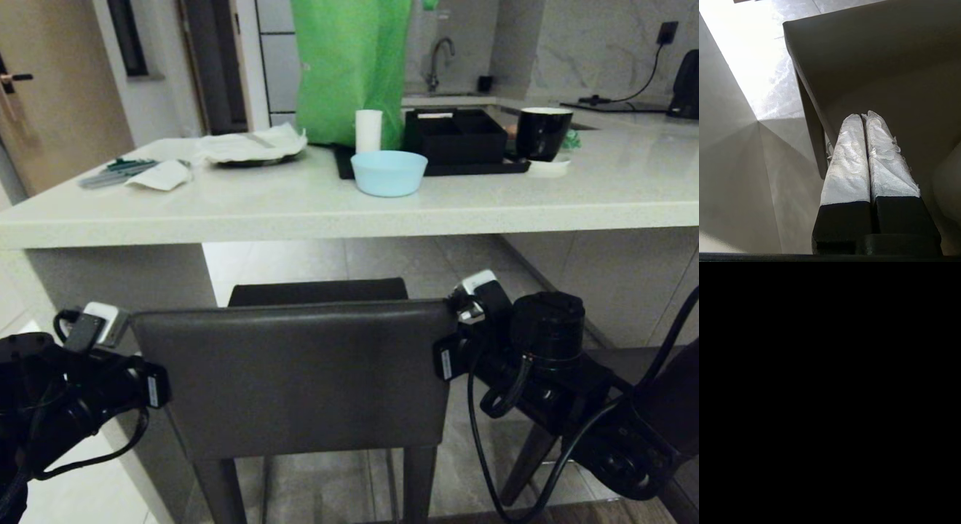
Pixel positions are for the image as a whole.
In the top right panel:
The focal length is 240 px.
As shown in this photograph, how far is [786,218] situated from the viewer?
2.560 ft

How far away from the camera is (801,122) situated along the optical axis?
1024 mm

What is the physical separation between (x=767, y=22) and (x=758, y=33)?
12.9 cm

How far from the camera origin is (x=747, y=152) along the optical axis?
0.73 metres

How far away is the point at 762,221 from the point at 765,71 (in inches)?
32.78

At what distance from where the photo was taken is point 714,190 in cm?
41.8

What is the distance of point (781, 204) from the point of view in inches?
31.94

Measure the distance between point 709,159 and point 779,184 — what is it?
44.1cm

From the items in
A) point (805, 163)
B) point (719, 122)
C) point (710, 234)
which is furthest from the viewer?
point (805, 163)

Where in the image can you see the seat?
[898,55]

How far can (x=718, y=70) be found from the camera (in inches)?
27.15

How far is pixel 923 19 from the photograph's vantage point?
386mm

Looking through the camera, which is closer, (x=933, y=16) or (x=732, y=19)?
(x=933, y=16)

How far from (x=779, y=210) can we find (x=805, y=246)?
0.491ft

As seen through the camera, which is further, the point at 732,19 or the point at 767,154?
the point at 732,19

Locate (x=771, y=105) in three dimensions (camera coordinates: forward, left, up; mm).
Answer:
(1098, 265, 115)

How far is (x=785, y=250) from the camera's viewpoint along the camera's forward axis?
28.66 inches

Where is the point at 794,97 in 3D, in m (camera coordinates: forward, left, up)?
(1.121, 0.165, 0.157)
